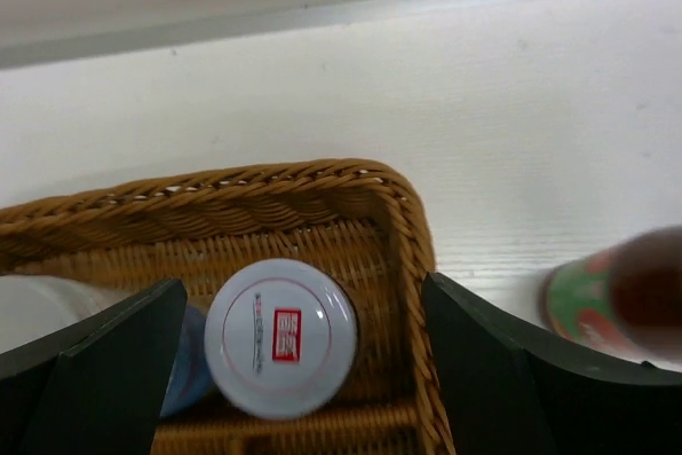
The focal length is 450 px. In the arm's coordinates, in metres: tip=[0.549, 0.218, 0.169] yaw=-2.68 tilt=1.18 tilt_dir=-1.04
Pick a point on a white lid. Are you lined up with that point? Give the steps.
White lid: pixel (280, 336)
Where the gripper would land, going straight down: (316, 298)
Offset right in the image: about -0.015 m
Offset up in the image: about -0.014 m
Image right, in the arm's axes = (cos(yaw), sin(yaw)) = (cos(-2.68), sin(-2.68)) = (-0.895, -0.445)
Image up, in the arm's axes = (-sin(yaw), cos(yaw)) = (0.445, -0.895)
Move = offset right * image right + offset up * image up = -0.015 * (-0.895, -0.445) + (-0.014) * (0.445, -0.895) = (0.007, 0.019) m
Target = tip + move = (0.549, 0.218) + (0.007, 0.019) = (0.556, 0.237) m
Distance to move = sqrt(0.007^2 + 0.019^2) = 0.02025 m
Lined up (within 0.02 m)? 0.02025 >= 0.02, so no
